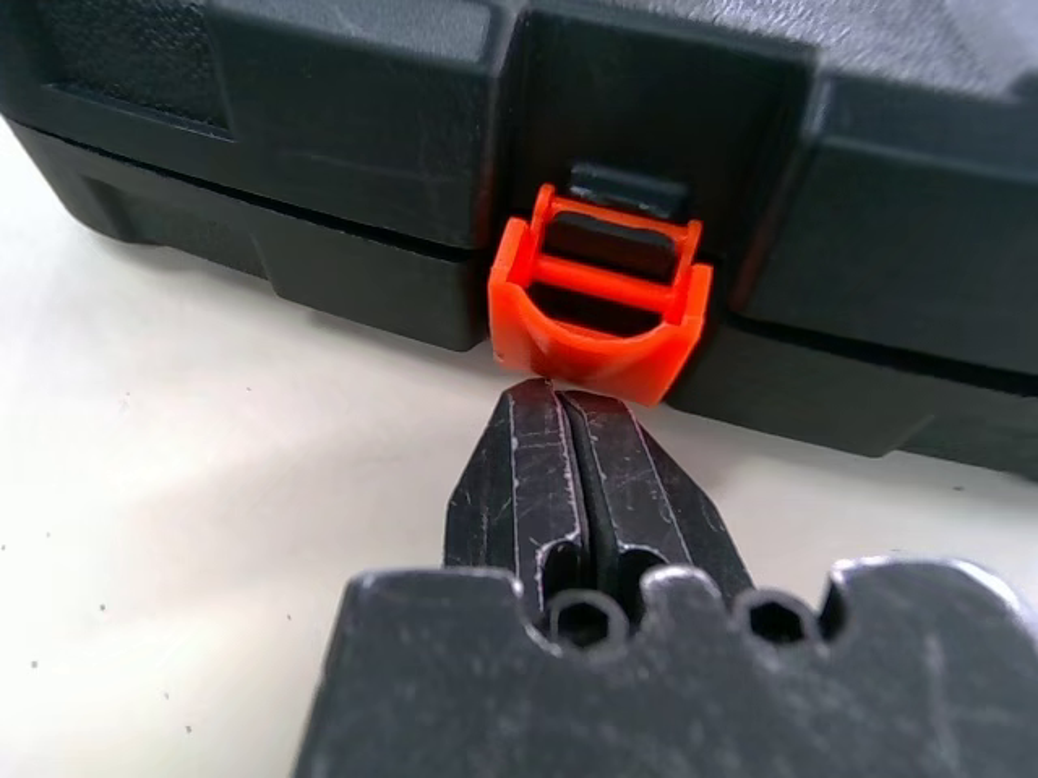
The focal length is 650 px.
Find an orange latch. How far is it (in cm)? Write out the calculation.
Location: (571, 344)
Opposite edges: (494, 269), (704, 321)
Span in pixels = sqrt((704 - 494)**2 + (321 - 269)**2) = 216 px
True span ~ 2.6 cm
Distance = focal length * true span / span in pixels = 650 * 2.6 / 216 = 7.8 cm
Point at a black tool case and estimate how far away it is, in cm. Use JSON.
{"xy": [341, 149], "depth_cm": 8.1}
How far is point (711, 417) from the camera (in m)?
0.104
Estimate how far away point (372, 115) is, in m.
0.076
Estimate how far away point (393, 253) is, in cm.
9.4
